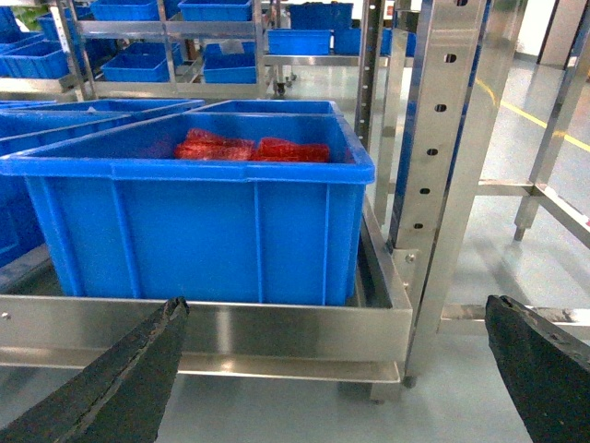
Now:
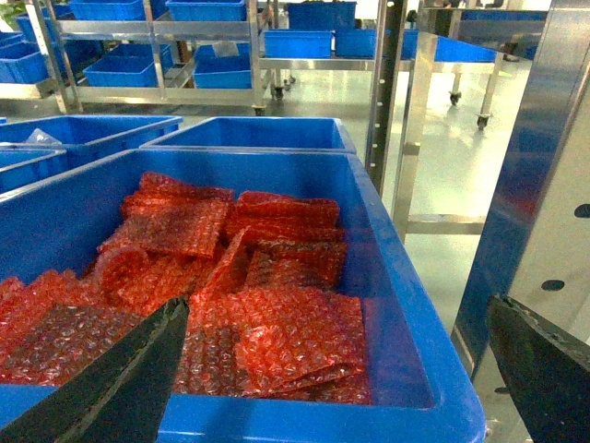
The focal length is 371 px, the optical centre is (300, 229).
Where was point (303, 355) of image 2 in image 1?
hidden
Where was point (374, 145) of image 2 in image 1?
[361, 119]
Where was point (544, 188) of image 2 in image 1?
[418, 97]
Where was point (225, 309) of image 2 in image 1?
hidden
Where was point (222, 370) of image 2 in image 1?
hidden
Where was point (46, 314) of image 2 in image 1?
hidden
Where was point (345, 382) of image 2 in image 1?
hidden
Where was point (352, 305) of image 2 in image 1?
hidden
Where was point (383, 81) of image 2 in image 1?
[366, 68]
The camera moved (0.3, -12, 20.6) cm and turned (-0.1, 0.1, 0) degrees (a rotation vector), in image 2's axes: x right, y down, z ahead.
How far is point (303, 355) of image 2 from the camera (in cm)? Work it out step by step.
Same point in image 1: hidden, so can't triangulate
Estimated depth ≈ 24.1 cm
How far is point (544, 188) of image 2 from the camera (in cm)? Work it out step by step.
Same point in image 1: (418, 97)
Lens distortion: small
Corrected for the turn = (418, 97) rotated by (0.1, -0.1, 0) degrees = (417, 96)
Shift in x = 417 - 544 = -127 px
Pixels from centre = 417 - 300 = 117 px
Depth = (focal length · move right - pixels from centre · move ahead) / shift = (371 · 0.3 - 117 · 20.6) / (-127) = (111.3 - 2410.2) / (-127) = -2298.9 / (-127) = 18.1 cm
